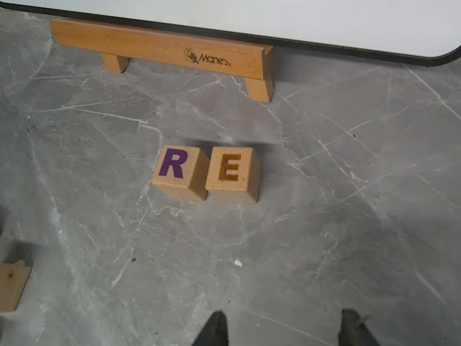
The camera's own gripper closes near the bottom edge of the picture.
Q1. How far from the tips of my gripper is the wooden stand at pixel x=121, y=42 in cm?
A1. 22.0

